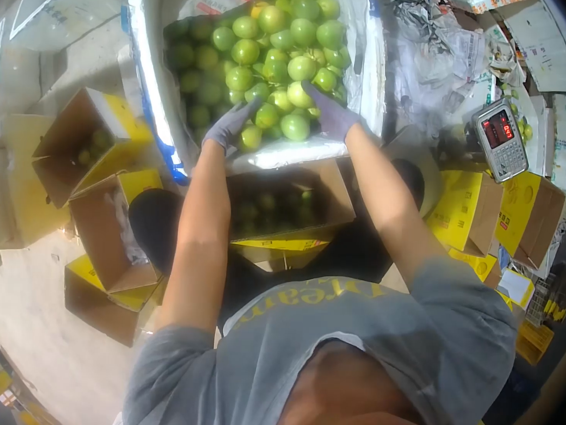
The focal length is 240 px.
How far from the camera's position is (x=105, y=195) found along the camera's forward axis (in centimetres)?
57.6

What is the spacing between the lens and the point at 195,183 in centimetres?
34.9

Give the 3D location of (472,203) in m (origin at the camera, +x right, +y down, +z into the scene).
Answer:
(0.631, -0.024, 0.592)

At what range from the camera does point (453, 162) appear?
83.5 cm

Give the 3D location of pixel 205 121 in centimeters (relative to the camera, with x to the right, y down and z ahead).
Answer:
(-17.4, -21.0, 49.6)

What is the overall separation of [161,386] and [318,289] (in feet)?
0.648

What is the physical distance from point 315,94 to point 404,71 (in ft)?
1.753

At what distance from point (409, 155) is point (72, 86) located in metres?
1.235

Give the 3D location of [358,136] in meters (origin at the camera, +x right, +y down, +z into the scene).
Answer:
(0.141, -0.137, 0.400)

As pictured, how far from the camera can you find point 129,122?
567 mm

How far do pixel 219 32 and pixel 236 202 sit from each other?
434 millimetres

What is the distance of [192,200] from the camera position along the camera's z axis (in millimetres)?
336

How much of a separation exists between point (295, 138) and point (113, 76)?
68.7cm

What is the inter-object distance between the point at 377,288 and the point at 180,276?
0.752ft

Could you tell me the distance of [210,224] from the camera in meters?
0.330

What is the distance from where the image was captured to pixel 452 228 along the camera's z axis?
2.193 ft

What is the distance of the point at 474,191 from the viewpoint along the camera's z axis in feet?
1.943

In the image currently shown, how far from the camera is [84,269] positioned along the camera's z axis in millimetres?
465
